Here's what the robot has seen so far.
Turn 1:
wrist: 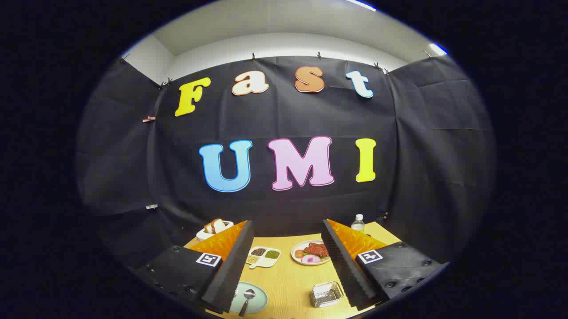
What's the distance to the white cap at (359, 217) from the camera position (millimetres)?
About 527 mm
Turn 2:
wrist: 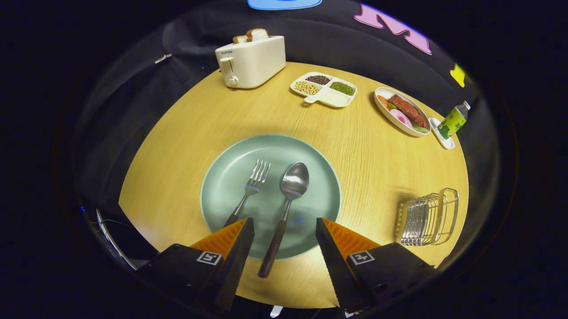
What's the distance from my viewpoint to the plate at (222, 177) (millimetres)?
About 214 mm
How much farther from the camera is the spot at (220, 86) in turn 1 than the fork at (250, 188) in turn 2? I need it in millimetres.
532 mm
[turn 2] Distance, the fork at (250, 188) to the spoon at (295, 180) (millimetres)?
About 68 mm
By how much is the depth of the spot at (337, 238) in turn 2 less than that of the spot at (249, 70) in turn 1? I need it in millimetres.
647 mm
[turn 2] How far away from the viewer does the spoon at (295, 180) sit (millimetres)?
About 208 mm
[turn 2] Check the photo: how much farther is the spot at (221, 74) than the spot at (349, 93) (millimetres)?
About 108 mm
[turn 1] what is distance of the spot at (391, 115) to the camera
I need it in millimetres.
About 838 mm
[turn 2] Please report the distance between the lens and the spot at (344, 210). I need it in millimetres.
About 203 mm
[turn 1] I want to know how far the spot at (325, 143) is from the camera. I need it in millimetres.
About 800 mm
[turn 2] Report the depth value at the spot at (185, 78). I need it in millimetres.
About 530 mm
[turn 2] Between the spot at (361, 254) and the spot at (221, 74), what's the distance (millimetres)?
About 673 mm
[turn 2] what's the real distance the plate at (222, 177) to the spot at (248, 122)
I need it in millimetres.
About 143 mm
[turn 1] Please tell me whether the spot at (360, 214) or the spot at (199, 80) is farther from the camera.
The spot at (199, 80)
